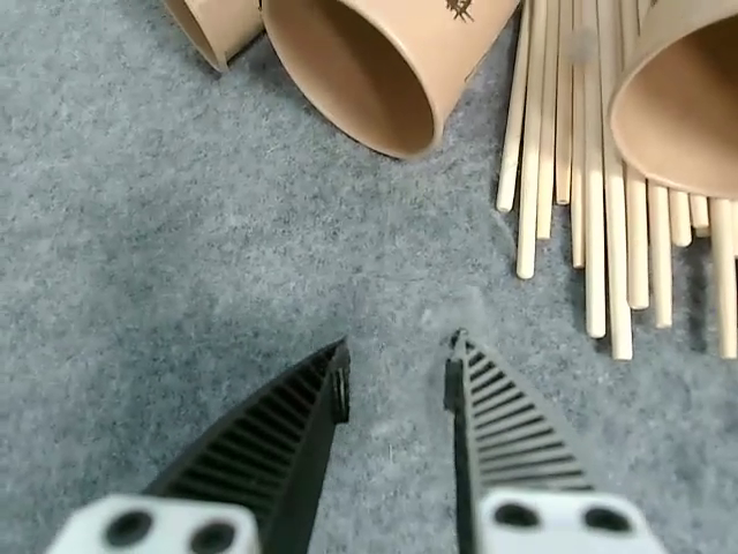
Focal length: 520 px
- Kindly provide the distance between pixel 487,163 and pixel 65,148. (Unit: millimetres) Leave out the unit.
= 201
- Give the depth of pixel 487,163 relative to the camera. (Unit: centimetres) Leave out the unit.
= 19.6
